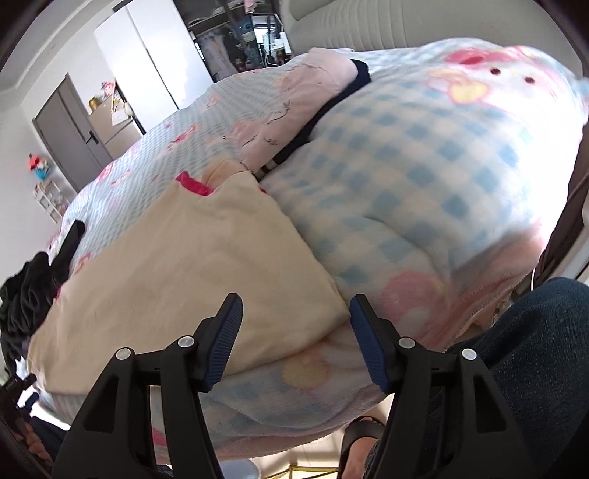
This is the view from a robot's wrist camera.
Input: Check whether the distance from the camera to pixel [260, 57] exceeds 600 mm. Return a boolean.
Output: True
Input: Would you say pixel [303, 419] or pixel [315, 122] is farther from the camera?
Output: Pixel [315, 122].
Input: Which object has the greater depth, pixel [198, 344] or pixel [188, 228]?
Output: Pixel [188, 228].
Input: In this picture, how far from the camera is pixel [162, 267]?
Output: 199 mm.
Input: Find the depth of pixel [304, 172].
Output: 207 mm.
